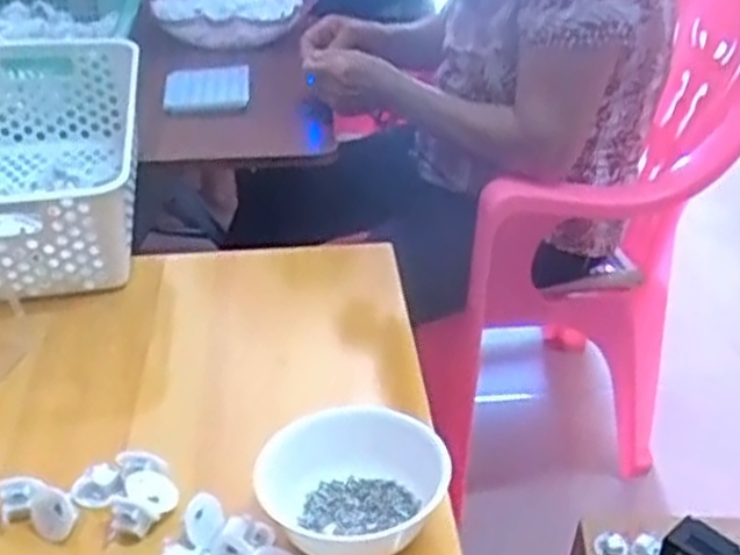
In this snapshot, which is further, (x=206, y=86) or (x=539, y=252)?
(x=206, y=86)

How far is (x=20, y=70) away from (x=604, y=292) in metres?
0.716

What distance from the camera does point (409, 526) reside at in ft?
1.745

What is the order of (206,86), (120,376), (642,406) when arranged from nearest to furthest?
(120,376), (206,86), (642,406)

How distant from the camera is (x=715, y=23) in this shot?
4.028 feet

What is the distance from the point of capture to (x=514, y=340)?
5.108 ft

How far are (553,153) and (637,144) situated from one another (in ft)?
0.471

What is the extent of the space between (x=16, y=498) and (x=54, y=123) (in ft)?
1.734

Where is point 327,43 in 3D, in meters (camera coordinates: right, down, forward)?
(-0.049, -0.277, 1.116)

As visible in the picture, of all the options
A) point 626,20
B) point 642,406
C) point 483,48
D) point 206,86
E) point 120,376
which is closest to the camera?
point 120,376

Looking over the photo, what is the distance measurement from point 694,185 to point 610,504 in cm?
51.5

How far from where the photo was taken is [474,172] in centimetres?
109.0

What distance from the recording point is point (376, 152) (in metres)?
1.220

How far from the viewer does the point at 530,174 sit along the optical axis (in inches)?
40.83

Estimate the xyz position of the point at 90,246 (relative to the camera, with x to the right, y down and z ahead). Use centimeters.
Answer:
(-23.0, -2.6, 80.4)

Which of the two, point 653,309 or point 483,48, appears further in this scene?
point 653,309

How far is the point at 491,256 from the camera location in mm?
1040

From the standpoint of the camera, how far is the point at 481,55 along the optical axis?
1.063 metres

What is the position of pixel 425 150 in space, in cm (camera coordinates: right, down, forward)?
(6.9, -15.4, 112.9)

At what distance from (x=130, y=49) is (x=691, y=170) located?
2.035 ft

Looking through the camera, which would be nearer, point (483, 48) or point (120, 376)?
point (120, 376)

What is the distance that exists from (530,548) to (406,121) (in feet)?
2.020

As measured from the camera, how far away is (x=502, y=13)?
39.84 inches
